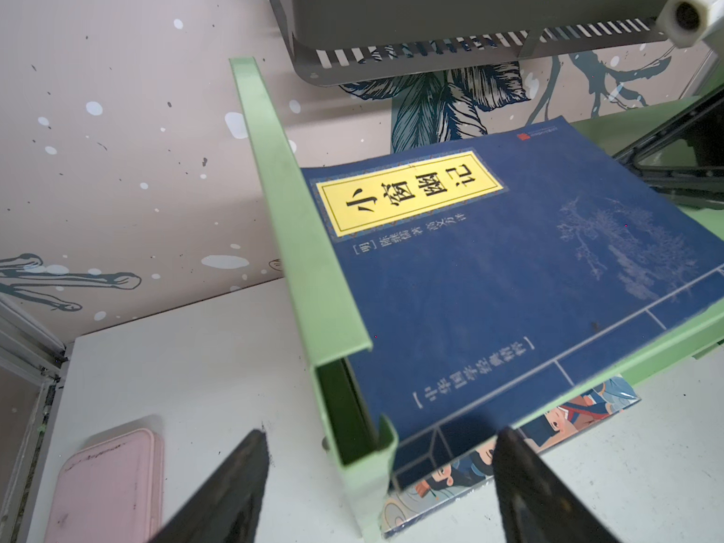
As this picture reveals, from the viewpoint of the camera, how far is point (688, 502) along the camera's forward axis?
1.098 feet

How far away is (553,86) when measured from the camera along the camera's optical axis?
0.50 metres

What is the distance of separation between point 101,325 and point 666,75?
3.467 ft

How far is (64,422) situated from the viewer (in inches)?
16.20

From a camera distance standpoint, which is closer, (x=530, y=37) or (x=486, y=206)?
(x=486, y=206)

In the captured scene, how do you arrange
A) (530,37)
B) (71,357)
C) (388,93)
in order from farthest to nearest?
(71,357), (388,93), (530,37)

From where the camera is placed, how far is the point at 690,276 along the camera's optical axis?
0.425ft

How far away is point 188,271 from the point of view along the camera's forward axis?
49.5cm

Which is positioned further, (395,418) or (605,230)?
(605,230)

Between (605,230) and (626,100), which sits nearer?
(605,230)

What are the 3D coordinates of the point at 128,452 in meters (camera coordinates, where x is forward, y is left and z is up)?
(0.359, 0.249, -0.182)

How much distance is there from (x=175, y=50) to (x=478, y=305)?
37.2cm

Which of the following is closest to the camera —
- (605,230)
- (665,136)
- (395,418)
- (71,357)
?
(395,418)

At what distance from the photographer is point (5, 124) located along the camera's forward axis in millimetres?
314

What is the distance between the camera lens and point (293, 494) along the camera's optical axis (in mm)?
356

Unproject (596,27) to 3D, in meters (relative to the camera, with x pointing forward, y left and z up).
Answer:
(0.275, -0.219, 0.212)

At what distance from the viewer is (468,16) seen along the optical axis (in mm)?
224

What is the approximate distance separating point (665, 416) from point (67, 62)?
0.76 meters

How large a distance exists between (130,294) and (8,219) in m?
0.15

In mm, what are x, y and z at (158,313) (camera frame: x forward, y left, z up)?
(527, 325, -63)

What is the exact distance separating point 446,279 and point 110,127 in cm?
39.7

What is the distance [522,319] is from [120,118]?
420 millimetres

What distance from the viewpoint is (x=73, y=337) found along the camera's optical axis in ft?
1.63
